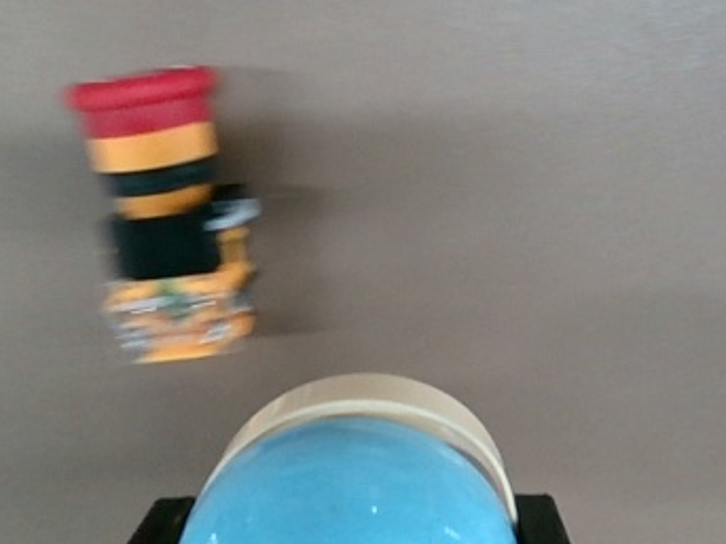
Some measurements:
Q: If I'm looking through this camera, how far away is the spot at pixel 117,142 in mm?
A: 209 mm
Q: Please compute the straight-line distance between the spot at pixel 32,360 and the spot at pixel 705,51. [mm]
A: 219 mm
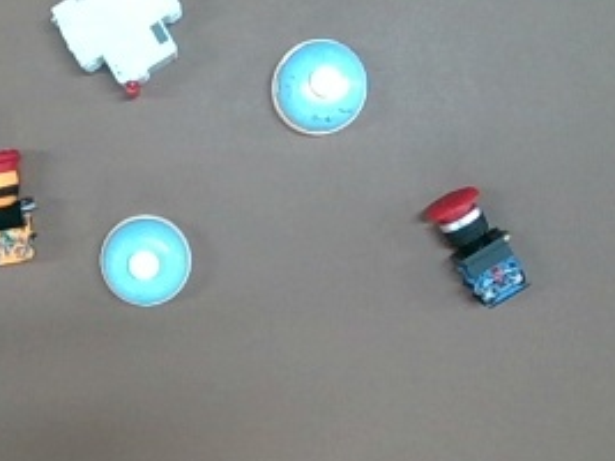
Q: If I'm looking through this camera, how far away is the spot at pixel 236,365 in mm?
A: 641 mm
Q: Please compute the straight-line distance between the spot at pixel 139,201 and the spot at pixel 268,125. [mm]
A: 105 mm
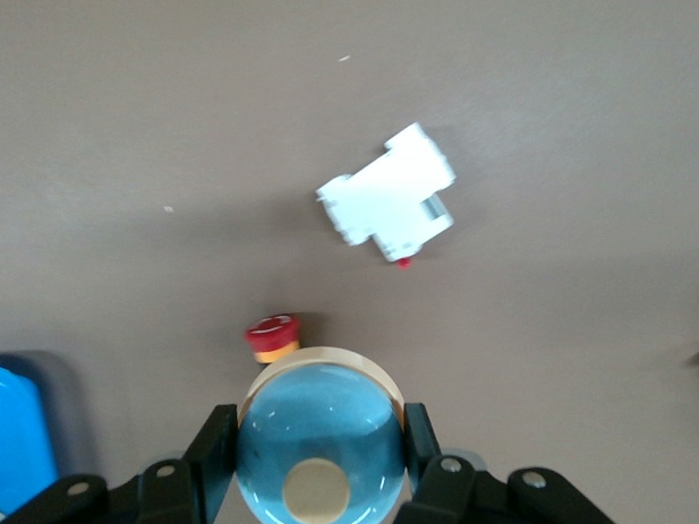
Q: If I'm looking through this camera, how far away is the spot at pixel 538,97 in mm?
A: 288 mm
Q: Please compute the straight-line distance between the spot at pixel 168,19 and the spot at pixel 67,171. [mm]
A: 136 mm
